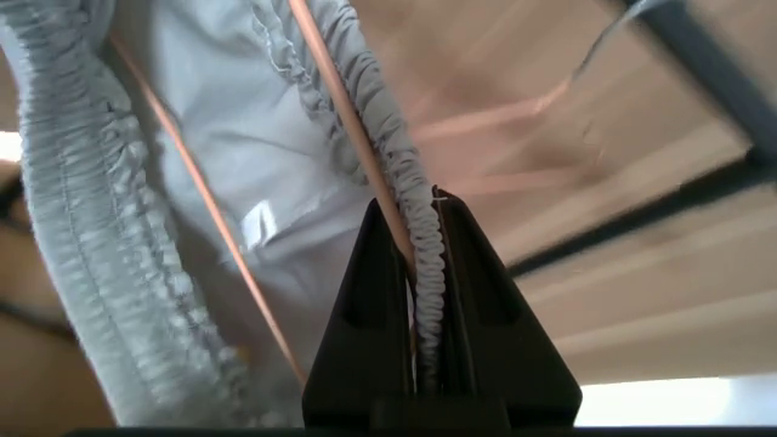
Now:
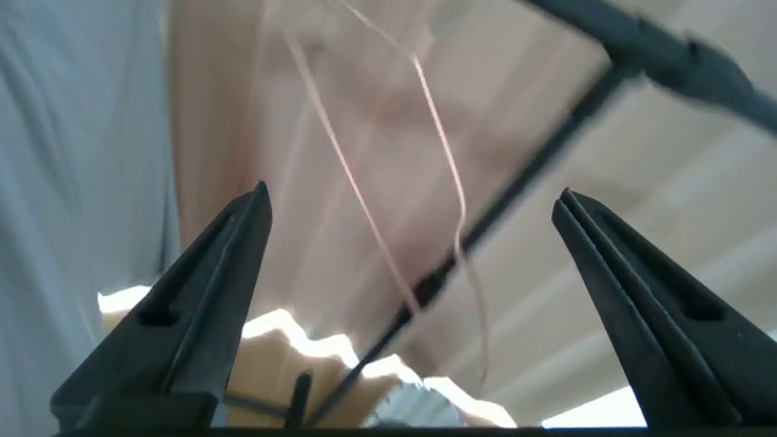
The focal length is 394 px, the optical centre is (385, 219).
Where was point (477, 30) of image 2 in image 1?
[561, 44]
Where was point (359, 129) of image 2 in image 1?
[407, 107]
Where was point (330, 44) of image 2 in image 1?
[406, 18]
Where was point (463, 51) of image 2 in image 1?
[539, 60]
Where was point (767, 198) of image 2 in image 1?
[771, 265]
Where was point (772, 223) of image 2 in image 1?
[765, 287]
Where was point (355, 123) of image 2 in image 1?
[404, 100]
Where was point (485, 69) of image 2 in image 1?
[554, 83]
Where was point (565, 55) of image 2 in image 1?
[638, 89]
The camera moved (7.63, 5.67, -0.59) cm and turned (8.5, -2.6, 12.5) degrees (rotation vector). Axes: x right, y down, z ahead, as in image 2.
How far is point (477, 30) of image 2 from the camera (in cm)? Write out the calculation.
In image 1: (561, 44)
Lens distortion: small
With the camera's turn undone = (561, 44) rotated by (-8.5, 2.6, -12.5) degrees = (537, 74)
Parallax in x = 537 - 477 = 60 px
Pixels from centre = 537 - 385 = 152 px
Depth = (focal length · move right - pixels from centre · move ahead) / parallax = (394 · 7.63 - 152 · (-0.59)) / 60 = (3006.22 - (-89.68)) / 60 = 3095.9 / 60 = 51.6 cm
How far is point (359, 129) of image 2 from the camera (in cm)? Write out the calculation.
In image 1: (407, 107)
Lens distortion: small
With the camera's turn undone = (407, 107) rotated by (-8.5, 2.6, -12.5) degrees = (406, 164)
Parallax in x = 406 - 359 = 47 px
Pixels from centre = 406 - 385 = 21 px
Depth = (focal length · move right - pixels from centre · move ahead) / parallax = (394 · 7.63 - 21 · (-0.59)) / 47 = (3006.22 - (-12.39)) / 47 = 3018.61 / 47 = 64.2 cm
